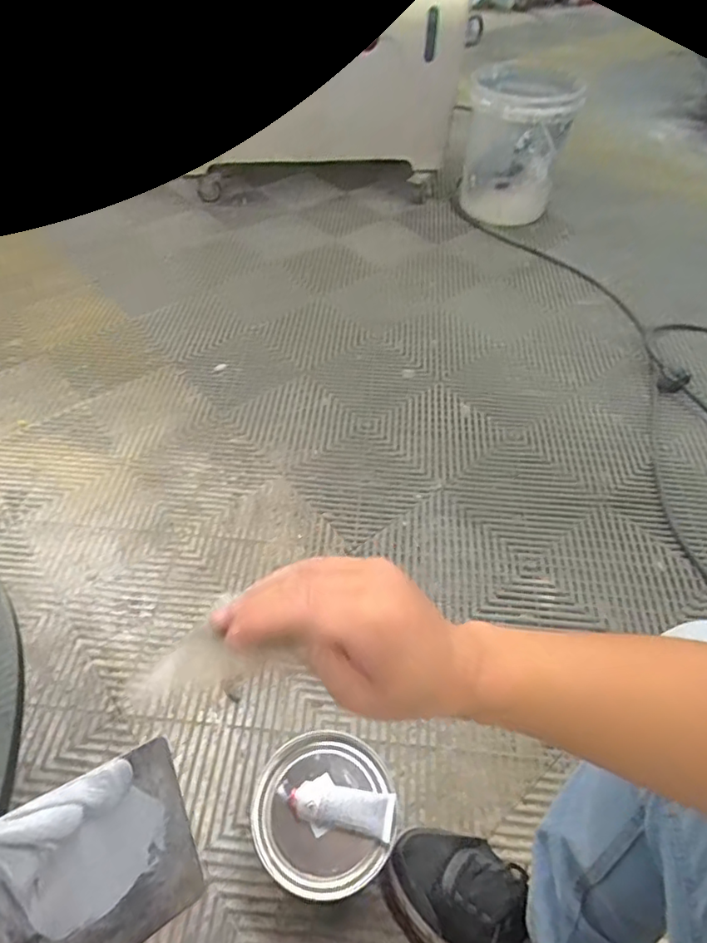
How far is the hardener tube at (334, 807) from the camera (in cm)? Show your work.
Edge pixels: (286, 796), (394, 820)
Physical size ≈ 11.9 cm
Apparent size = √((394 - 286)² + (820 - 796)²) = 111 px
Focal length ≈ 560 px
Depth = focal length · physical size / apparent size = 560 · 11.9 / 111 = 60.0 cm
